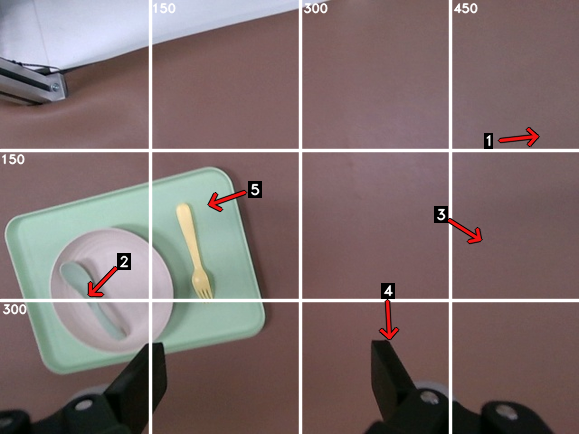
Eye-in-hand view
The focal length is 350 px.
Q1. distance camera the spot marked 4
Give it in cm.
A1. 53.6 cm

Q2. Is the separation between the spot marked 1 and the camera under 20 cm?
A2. No

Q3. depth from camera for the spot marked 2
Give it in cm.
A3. 55.2 cm

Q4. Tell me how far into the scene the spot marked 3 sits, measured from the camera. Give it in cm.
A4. 51.1 cm

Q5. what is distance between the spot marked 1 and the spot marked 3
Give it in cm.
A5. 16.5 cm

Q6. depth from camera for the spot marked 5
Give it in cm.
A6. 53.2 cm

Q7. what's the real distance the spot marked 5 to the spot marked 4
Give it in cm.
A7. 34.1 cm

